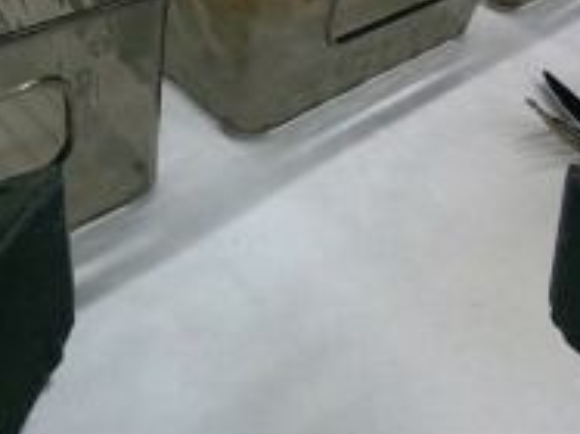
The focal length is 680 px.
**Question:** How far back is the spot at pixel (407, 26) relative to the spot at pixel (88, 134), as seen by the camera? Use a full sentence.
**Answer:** Along the optical axis, the spot at pixel (407, 26) is offset behind the spot at pixel (88, 134) by 95 millimeters.

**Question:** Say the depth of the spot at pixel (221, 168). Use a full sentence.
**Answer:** The z-distance from the camera to the spot at pixel (221, 168) is 235 millimeters.

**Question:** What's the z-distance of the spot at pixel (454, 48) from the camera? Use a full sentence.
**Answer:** The distance from the camera to the spot at pixel (454, 48) is 317 millimeters.

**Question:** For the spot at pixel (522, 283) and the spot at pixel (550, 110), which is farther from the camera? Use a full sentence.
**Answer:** In this photo, of the spot at pixel (522, 283) and the spot at pixel (550, 110), the more distant one is the spot at pixel (550, 110).

